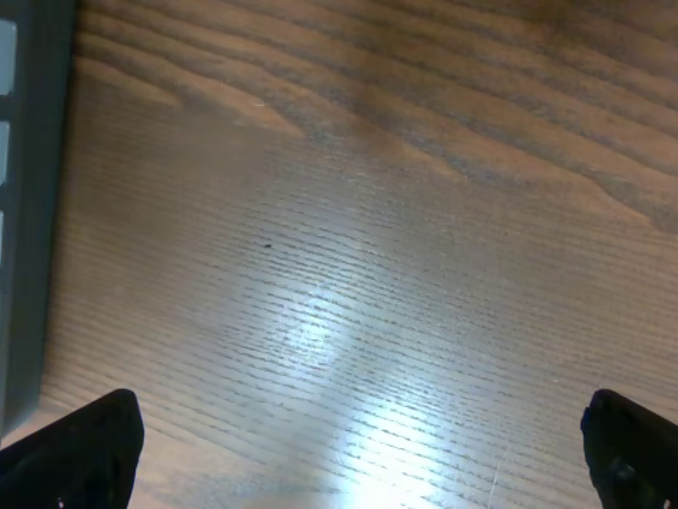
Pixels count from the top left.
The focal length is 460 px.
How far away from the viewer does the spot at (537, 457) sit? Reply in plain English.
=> 233 millimeters from the camera.
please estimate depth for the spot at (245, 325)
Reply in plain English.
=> That's 241 millimeters.
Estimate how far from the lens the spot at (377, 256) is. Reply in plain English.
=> It's 221 millimeters away.
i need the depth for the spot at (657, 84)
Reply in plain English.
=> It's 184 millimeters away.
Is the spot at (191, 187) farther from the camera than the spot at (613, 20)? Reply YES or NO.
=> YES
